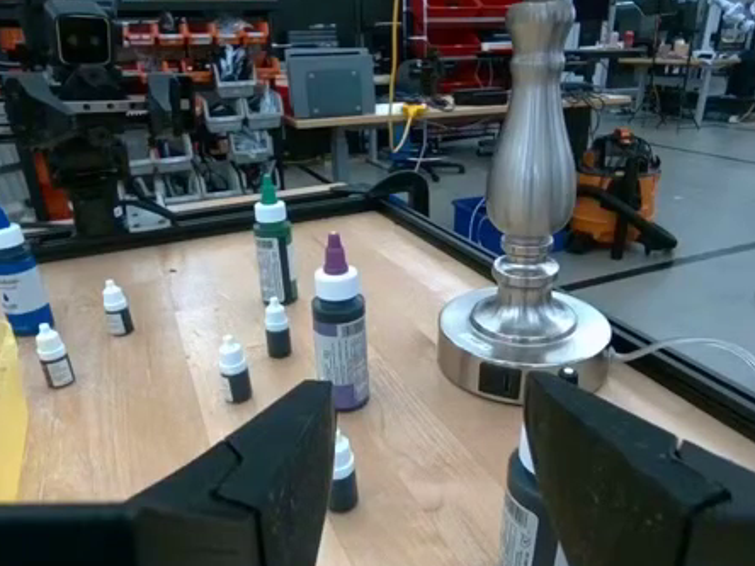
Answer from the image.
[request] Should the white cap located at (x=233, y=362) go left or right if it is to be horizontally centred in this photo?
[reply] right
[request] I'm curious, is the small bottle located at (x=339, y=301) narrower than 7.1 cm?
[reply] yes
